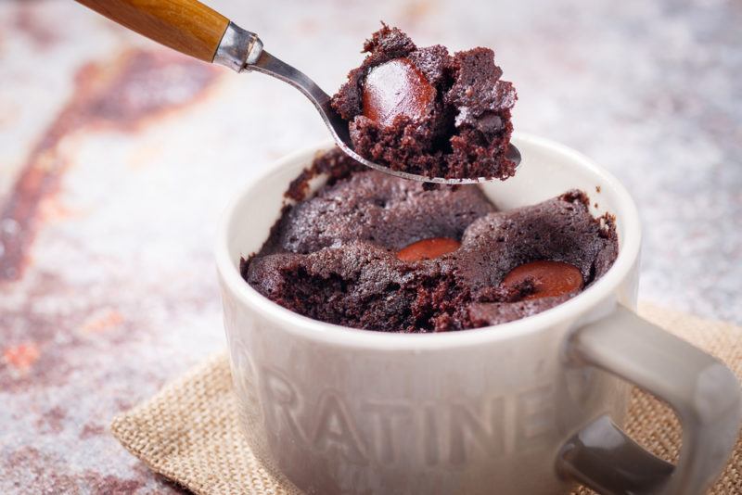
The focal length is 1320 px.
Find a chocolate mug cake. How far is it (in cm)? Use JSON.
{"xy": [424, 252], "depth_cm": 36.4}
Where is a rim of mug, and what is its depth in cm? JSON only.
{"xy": [445, 336], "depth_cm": 29.5}
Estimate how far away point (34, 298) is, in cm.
45.1
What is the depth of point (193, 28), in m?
0.336
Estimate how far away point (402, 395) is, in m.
0.300
